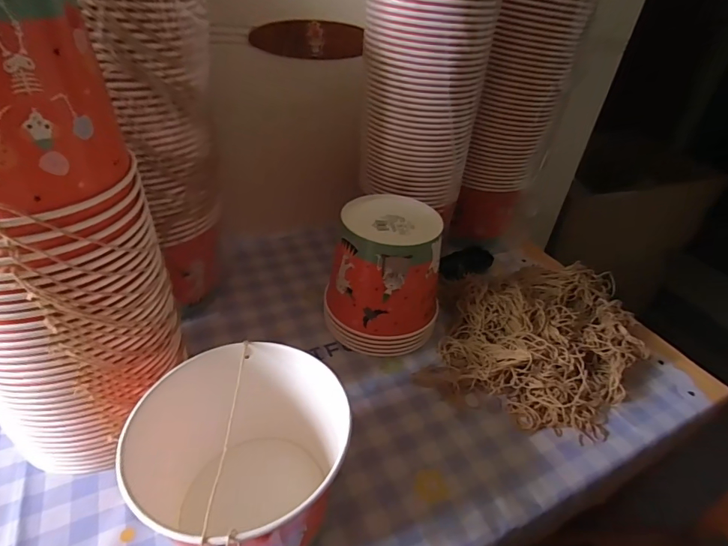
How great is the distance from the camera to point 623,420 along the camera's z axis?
0.51 metres

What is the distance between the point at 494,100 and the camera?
646 millimetres

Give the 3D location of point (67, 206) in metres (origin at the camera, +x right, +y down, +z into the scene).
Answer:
(-0.194, -0.044, 0.289)

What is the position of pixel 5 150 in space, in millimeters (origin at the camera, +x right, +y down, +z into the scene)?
(-206, -71, 256)

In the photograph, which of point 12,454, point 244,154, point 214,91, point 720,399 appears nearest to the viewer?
point 12,454

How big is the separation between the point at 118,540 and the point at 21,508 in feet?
0.32

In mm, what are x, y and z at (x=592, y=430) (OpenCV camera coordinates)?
(276, 190, 492)

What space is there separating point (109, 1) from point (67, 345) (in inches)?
11.27

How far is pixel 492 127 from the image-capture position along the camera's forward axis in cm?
66.6

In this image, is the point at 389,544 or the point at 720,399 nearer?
the point at 389,544

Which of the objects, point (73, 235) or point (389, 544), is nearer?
point (73, 235)

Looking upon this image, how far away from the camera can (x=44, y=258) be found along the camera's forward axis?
0.29m

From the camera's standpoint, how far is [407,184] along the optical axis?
612 millimetres

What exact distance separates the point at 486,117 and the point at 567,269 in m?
0.27

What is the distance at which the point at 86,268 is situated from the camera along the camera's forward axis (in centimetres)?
31.3

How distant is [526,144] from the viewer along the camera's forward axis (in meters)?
0.67

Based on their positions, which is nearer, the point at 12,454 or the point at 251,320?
the point at 12,454

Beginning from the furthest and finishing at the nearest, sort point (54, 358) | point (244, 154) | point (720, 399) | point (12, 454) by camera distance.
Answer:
point (244, 154) → point (720, 399) → point (12, 454) → point (54, 358)

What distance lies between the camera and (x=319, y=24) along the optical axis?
0.61 m

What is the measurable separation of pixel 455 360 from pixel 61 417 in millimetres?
424

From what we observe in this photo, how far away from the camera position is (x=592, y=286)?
631 millimetres

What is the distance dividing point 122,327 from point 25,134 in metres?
0.16

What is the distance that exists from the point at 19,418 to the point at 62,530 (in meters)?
0.10
